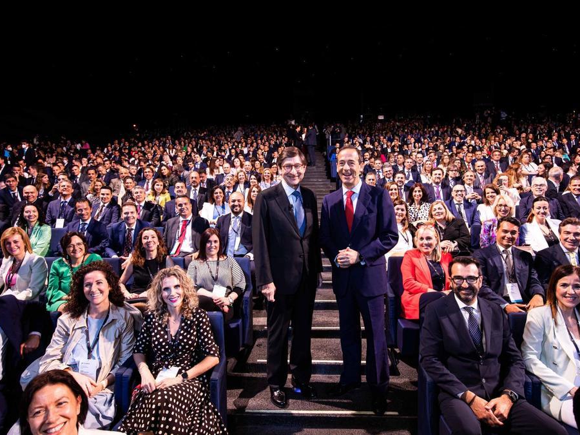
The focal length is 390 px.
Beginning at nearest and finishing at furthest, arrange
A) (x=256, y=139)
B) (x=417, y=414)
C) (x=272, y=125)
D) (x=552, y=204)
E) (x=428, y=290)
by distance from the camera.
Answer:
1. (x=417, y=414)
2. (x=428, y=290)
3. (x=552, y=204)
4. (x=256, y=139)
5. (x=272, y=125)

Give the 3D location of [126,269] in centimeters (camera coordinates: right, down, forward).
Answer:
(-128, 41, 302)

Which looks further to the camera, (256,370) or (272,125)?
(272,125)

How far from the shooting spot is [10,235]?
2.68 m

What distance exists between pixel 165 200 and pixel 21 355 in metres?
3.05

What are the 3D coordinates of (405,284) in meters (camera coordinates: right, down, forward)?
(0.76, 0.44, 2.55)

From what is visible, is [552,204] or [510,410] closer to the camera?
[510,410]

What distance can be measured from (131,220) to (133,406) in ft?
7.28

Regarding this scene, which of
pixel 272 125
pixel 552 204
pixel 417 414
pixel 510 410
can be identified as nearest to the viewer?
pixel 510 410

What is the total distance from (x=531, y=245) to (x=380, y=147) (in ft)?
20.5

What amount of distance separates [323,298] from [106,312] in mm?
1891

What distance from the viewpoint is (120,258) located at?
10.7 ft

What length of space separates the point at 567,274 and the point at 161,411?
6.68ft

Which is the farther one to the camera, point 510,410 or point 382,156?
point 382,156

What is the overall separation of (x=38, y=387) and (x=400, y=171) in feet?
15.8

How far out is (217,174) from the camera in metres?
6.48

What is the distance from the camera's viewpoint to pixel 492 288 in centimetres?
265

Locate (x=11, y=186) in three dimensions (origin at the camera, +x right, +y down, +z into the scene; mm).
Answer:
(-3753, -418, 5182)

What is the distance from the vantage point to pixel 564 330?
1.90m

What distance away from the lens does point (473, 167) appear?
6.05 metres

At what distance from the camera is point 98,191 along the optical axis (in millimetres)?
4985

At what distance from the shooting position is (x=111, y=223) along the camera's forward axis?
426 cm

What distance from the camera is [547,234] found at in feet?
10.2
